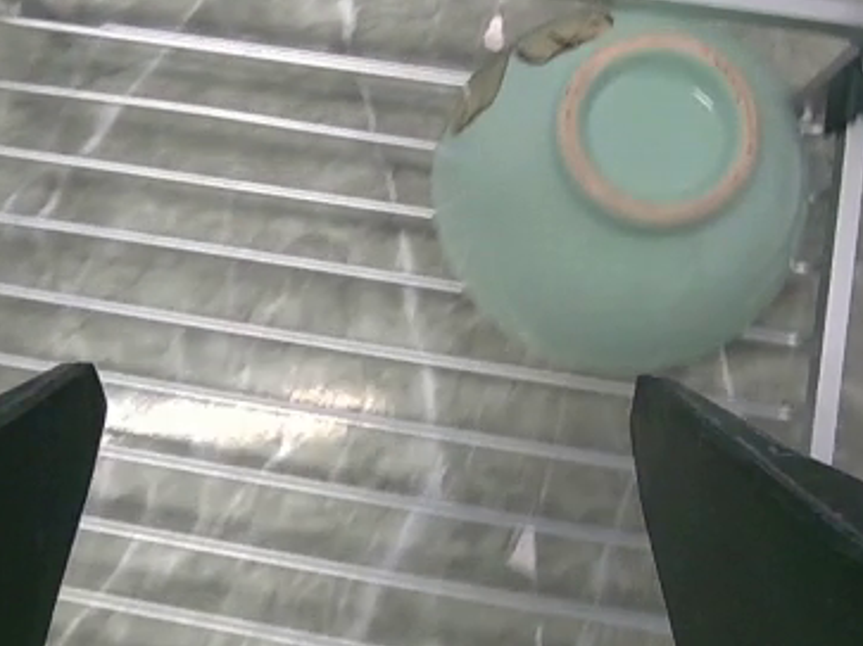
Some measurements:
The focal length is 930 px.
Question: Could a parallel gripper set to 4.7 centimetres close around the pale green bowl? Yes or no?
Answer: No.

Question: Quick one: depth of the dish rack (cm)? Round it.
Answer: Roughly 33 centimetres.

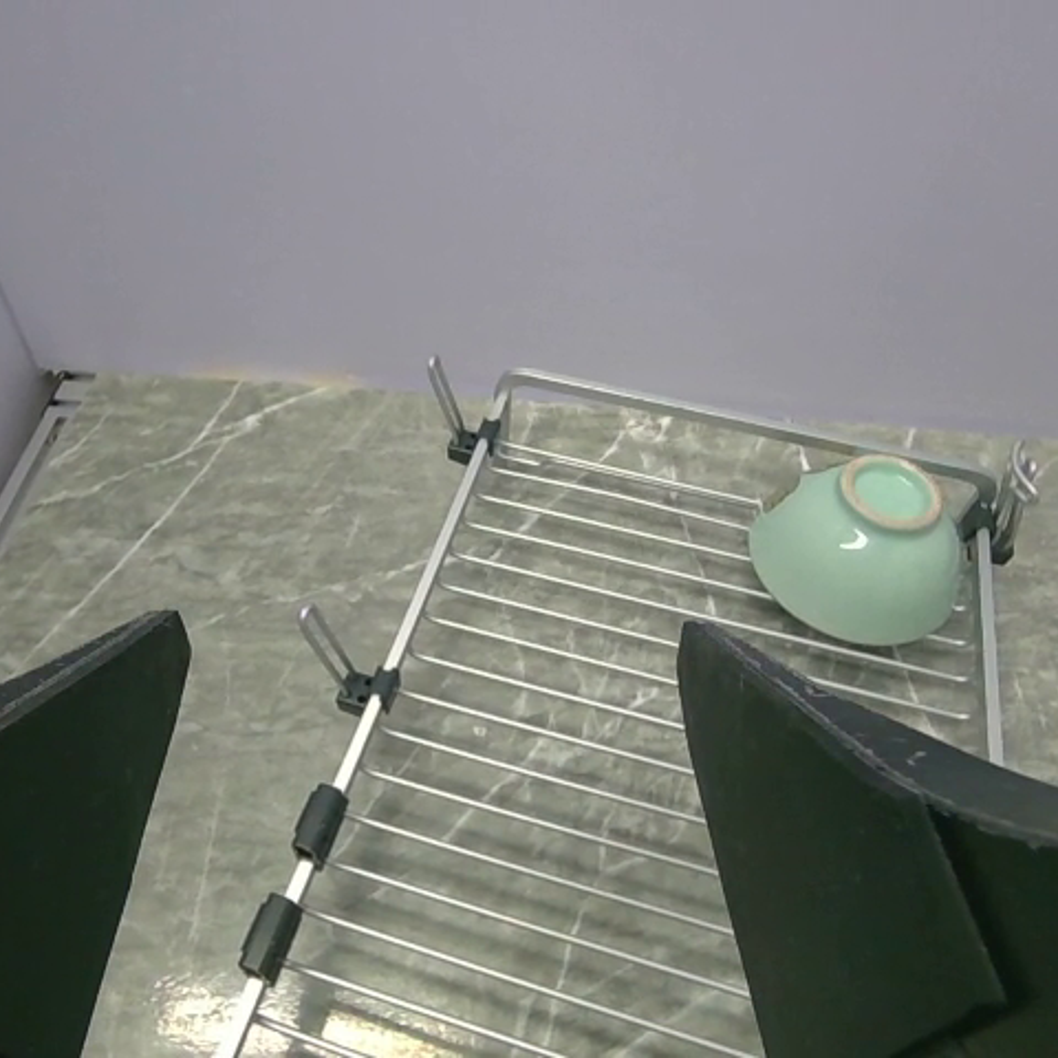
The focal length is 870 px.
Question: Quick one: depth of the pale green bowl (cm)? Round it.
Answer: Roughly 45 centimetres.

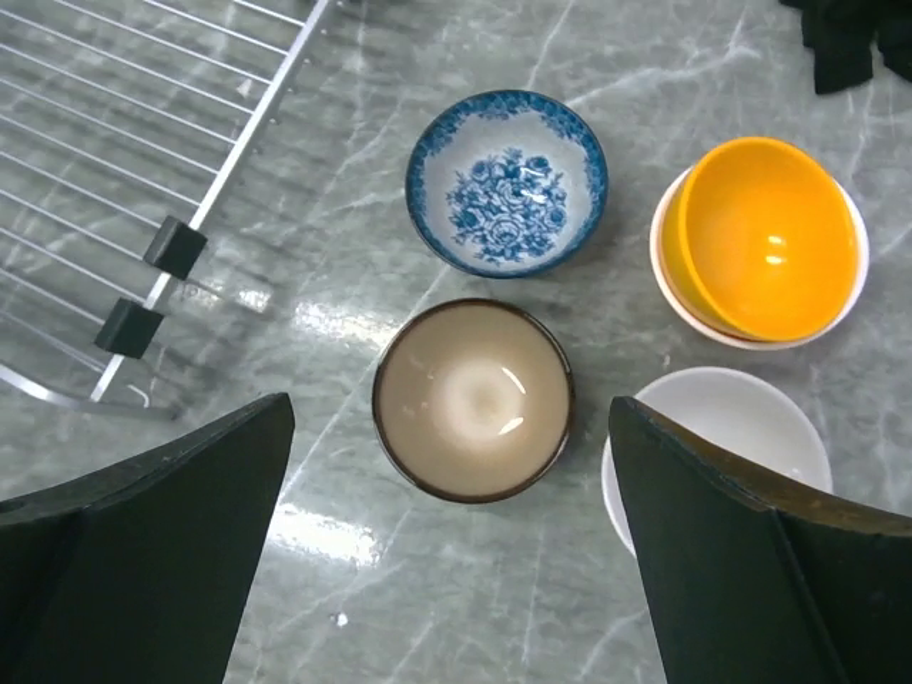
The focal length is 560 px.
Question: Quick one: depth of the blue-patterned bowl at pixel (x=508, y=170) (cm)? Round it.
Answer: Roughly 38 centimetres.

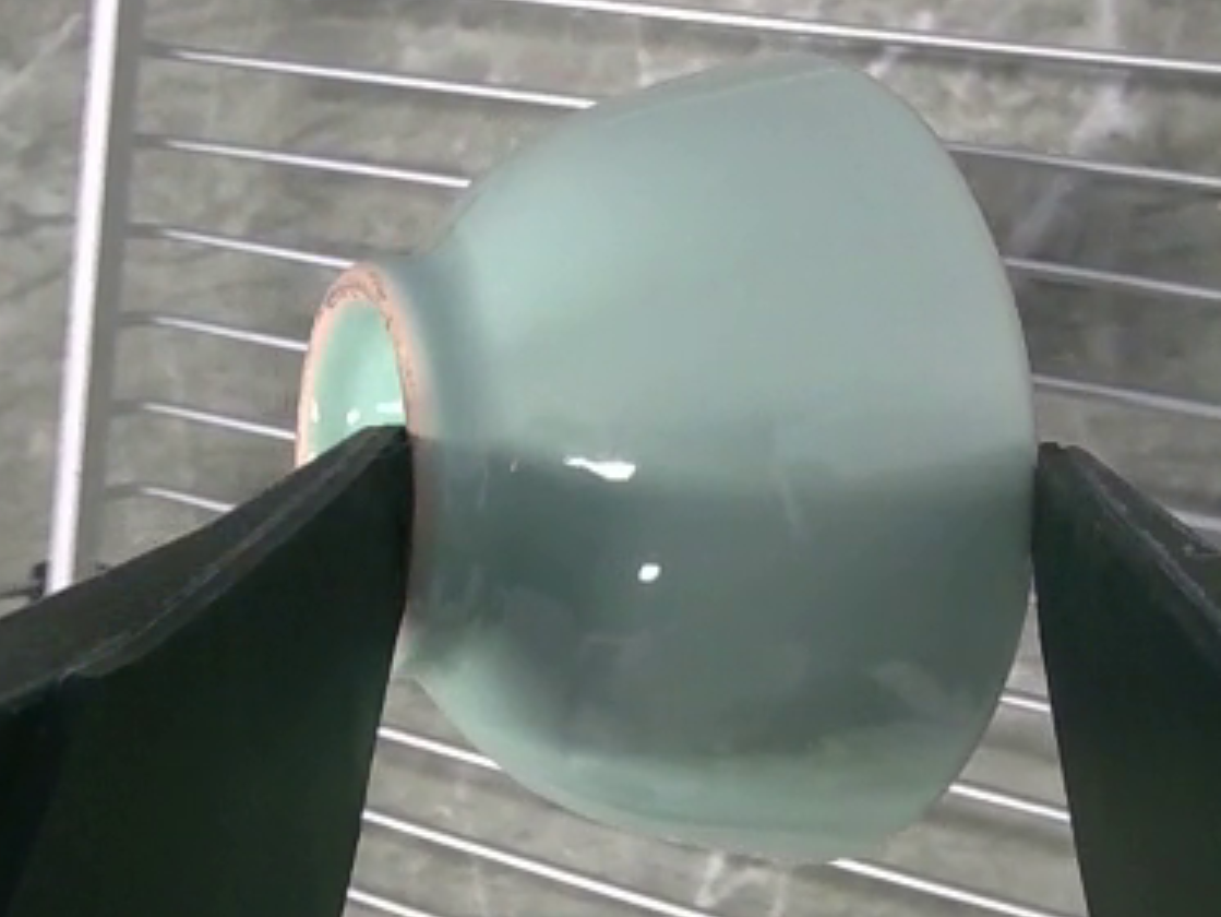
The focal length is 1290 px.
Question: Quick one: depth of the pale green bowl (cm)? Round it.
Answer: Roughly 14 centimetres.

